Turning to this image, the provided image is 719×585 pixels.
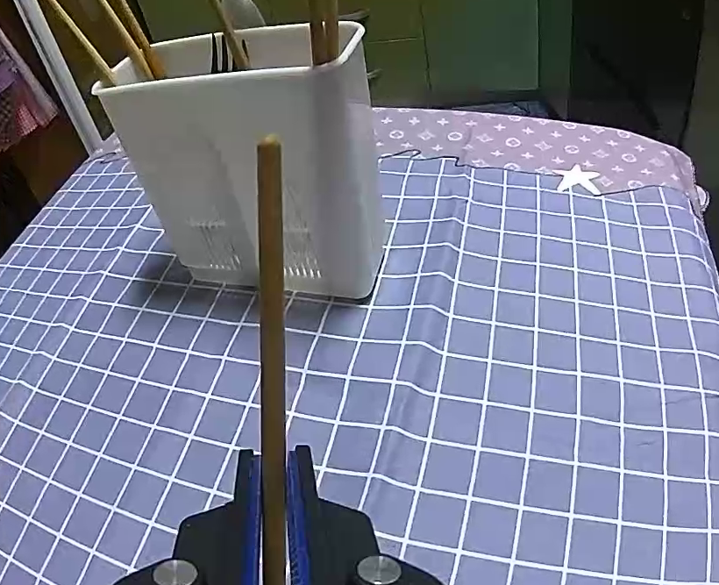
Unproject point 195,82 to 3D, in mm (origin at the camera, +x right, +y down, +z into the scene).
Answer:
(-75, -102, 236)

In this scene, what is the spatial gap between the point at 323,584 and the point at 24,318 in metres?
0.394

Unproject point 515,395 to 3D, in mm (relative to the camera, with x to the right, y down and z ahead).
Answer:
(85, 53, 281)

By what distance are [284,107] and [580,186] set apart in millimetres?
260

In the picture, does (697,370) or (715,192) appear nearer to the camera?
(697,370)

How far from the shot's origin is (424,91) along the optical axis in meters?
1.797

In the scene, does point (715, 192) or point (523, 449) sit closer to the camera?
point (523, 449)

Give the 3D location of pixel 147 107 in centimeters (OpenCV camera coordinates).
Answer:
(-10.6, -9.8, 25.4)

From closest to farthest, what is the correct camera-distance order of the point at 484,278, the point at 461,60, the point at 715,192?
the point at 484,278
the point at 715,192
the point at 461,60

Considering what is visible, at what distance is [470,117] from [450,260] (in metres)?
0.197

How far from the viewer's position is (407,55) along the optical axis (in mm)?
1688

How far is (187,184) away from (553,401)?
9.29 inches

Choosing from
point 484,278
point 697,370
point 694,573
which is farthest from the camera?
point 484,278

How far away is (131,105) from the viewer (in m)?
0.254

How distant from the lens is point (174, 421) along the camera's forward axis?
29.1 cm

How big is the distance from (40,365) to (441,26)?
1650mm

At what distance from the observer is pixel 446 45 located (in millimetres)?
1660

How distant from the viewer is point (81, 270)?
0.400m

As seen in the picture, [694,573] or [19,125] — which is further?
[19,125]

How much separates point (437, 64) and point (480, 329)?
1627 mm

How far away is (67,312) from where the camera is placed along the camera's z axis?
1.203 ft

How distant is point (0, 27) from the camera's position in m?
0.964

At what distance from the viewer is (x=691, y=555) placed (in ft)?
0.673
